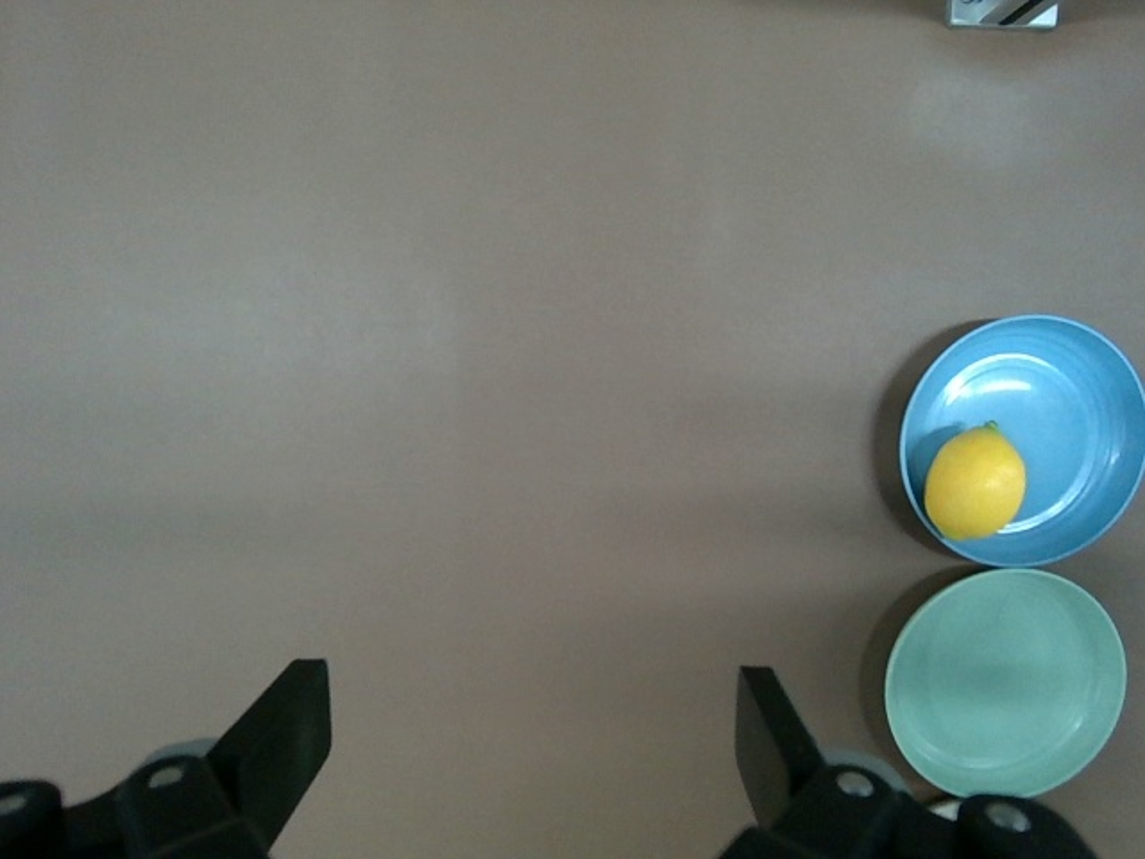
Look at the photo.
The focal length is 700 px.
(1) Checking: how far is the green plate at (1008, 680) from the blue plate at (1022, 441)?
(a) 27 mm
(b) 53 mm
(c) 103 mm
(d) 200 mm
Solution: d
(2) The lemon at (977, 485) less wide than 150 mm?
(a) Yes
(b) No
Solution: a
